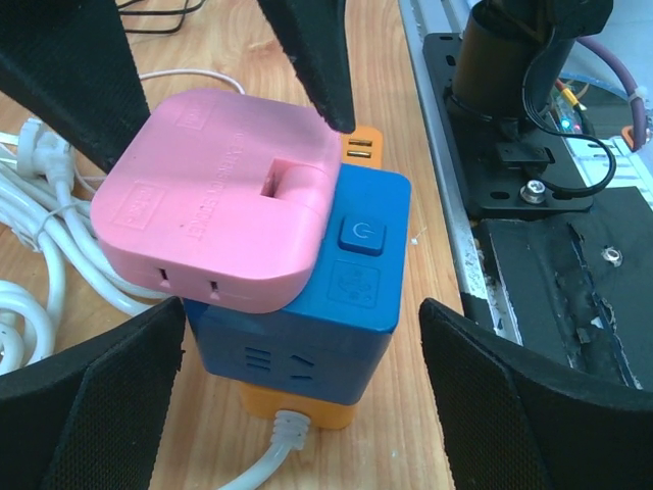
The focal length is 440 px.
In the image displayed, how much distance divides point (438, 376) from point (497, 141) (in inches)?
7.86

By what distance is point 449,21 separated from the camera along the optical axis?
0.406 metres

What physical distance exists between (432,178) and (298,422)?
0.556 feet

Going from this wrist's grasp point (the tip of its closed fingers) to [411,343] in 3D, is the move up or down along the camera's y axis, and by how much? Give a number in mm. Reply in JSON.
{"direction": "down", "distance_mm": 25}

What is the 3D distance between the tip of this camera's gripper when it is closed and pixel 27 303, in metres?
0.111

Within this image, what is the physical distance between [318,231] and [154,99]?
267 millimetres

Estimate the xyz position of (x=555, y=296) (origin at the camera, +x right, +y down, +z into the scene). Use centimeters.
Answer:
(11.4, 2.6, 22.6)

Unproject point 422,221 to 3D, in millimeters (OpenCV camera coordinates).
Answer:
(54, -14, 253)

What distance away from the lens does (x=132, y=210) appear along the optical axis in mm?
103

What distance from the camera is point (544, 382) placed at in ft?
0.258

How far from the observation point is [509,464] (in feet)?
0.274

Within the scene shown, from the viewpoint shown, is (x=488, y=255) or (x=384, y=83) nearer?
(x=488, y=255)

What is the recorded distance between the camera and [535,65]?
0.255 meters

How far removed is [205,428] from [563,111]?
31.2cm

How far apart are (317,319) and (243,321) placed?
0.067ft

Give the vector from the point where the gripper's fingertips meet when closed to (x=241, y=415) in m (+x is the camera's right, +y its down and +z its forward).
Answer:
(-0.027, 0.052, 0.033)

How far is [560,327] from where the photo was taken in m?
0.215

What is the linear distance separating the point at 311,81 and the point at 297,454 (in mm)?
142

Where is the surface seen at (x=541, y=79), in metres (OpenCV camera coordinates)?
(0.125, -0.097, 0.263)

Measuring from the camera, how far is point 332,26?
0.097 metres

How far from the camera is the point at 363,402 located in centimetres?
18.8

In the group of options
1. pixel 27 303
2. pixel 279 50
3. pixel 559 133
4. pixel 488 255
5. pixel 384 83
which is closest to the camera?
pixel 27 303

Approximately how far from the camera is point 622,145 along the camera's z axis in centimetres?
30.0

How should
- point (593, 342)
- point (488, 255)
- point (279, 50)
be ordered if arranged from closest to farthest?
point (593, 342) < point (488, 255) < point (279, 50)

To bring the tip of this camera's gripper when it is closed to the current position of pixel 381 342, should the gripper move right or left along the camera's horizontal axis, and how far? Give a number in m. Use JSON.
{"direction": "right", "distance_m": 0.023}

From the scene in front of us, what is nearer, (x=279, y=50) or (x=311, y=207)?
(x=311, y=207)

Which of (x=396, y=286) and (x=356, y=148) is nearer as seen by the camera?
(x=396, y=286)
